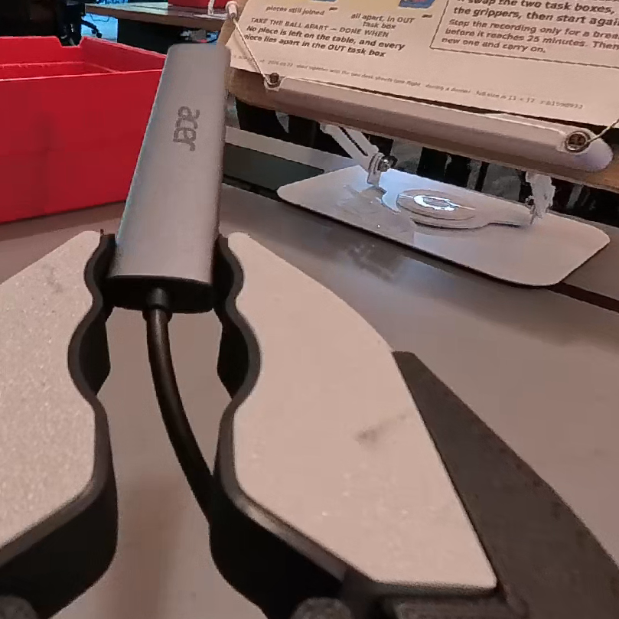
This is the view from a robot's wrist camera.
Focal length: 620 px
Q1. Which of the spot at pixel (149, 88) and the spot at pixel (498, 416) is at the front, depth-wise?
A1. spot at pixel (498, 416)

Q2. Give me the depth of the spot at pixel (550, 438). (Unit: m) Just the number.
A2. 0.306

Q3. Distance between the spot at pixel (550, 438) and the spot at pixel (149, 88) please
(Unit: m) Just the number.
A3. 0.335

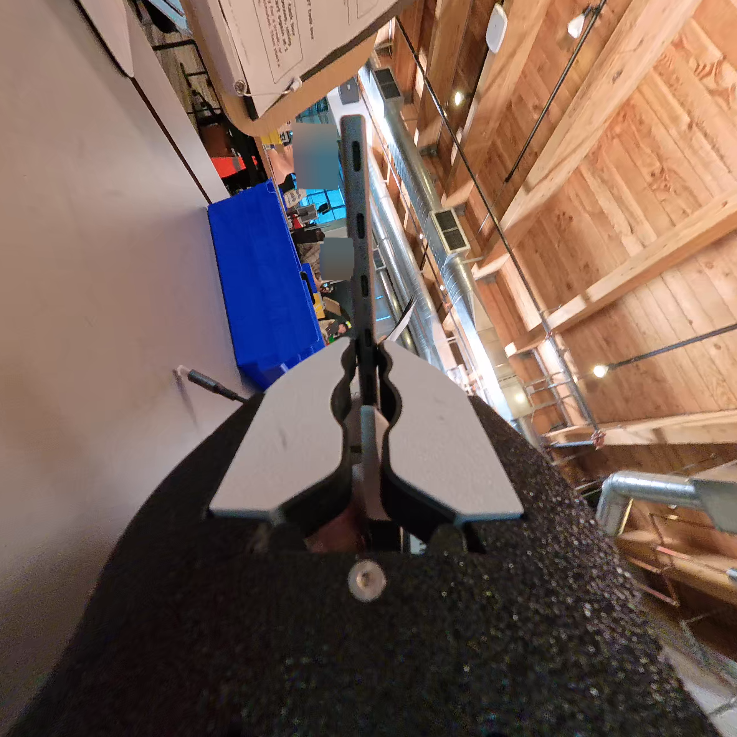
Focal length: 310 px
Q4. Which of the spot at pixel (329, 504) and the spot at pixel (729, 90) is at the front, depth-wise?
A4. spot at pixel (329, 504)

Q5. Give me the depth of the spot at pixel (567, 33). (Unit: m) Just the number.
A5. 2.586

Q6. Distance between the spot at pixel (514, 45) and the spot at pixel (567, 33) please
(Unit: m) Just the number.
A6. 0.475

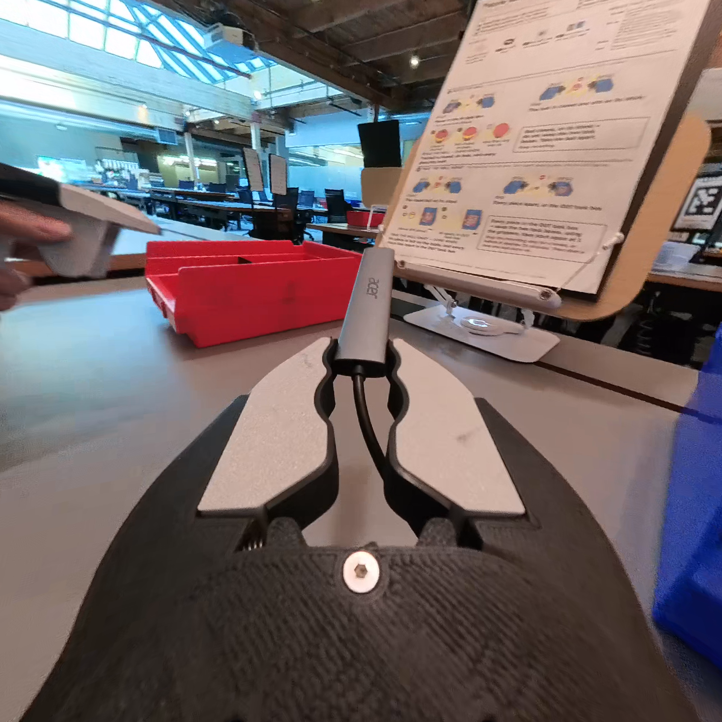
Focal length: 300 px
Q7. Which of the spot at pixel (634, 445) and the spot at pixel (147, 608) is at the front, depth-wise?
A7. spot at pixel (147, 608)

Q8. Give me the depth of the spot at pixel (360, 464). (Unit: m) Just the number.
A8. 0.234

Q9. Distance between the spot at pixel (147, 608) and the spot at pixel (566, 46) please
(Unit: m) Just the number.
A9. 0.631

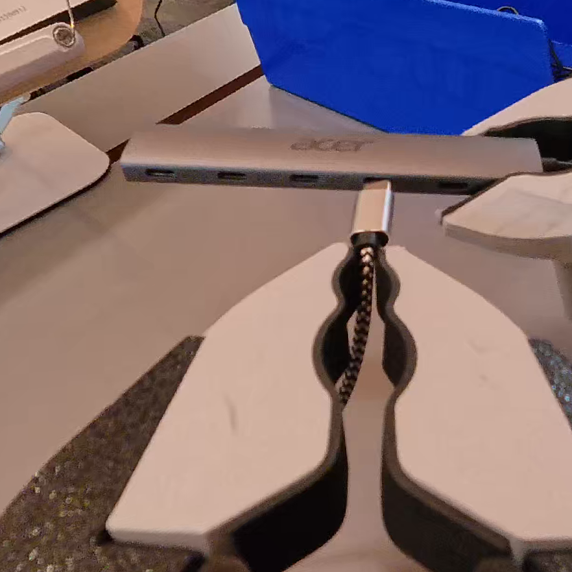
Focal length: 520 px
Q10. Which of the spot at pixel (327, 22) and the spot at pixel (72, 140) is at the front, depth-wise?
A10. spot at pixel (327, 22)

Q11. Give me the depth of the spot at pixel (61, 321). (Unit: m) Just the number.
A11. 0.313

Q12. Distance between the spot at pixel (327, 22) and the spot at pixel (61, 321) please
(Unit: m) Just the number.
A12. 0.247

